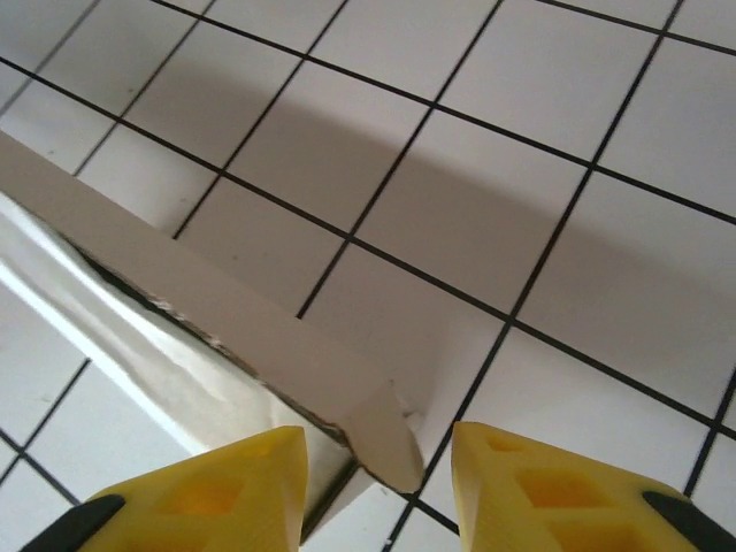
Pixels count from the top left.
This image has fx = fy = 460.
Prompt: Depth to the point at (687, 66), please.
Response: 0.26 m

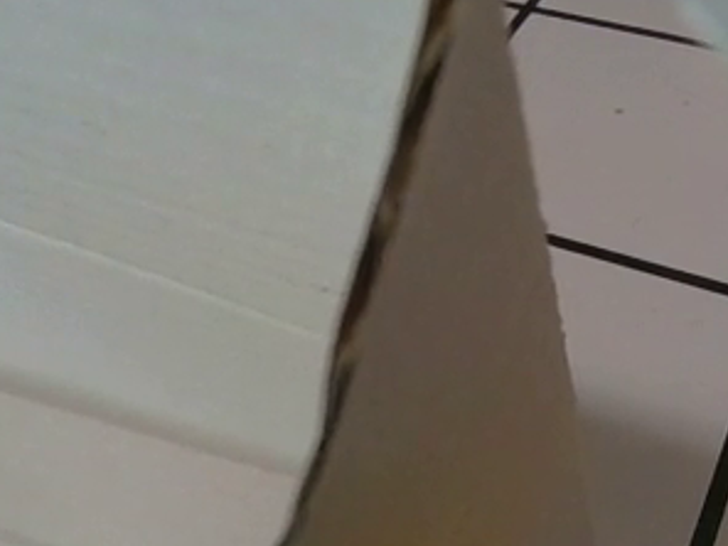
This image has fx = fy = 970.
Prompt: Depth to the point at (136, 456), please.
Response: 0.19 m

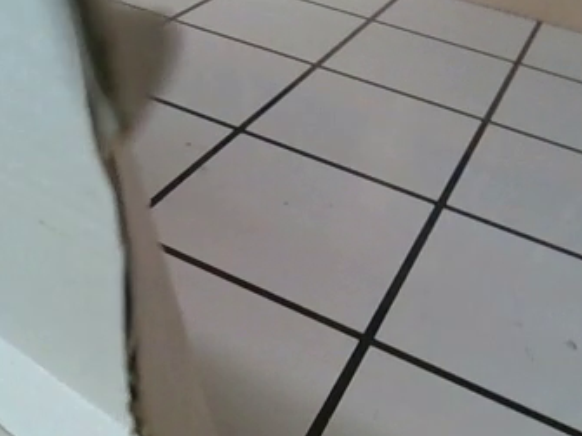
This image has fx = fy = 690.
Prompt: Depth to the point at (574, 384), please.
Response: 0.24 m

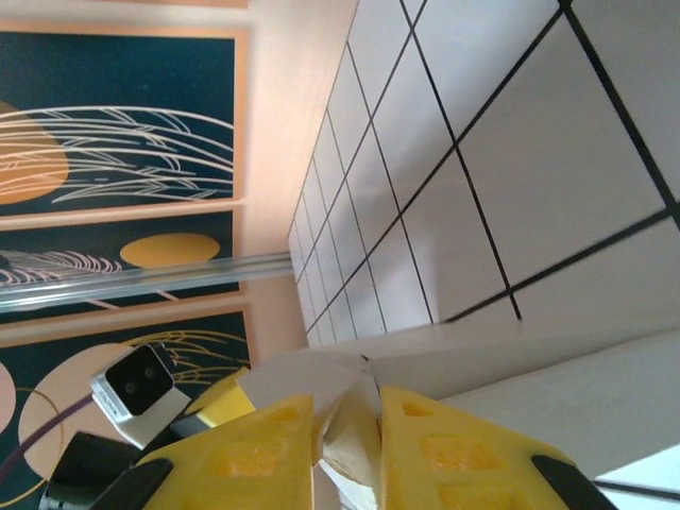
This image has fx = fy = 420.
Prompt: Depth to the point at (573, 150), please.
Response: 0.19 m

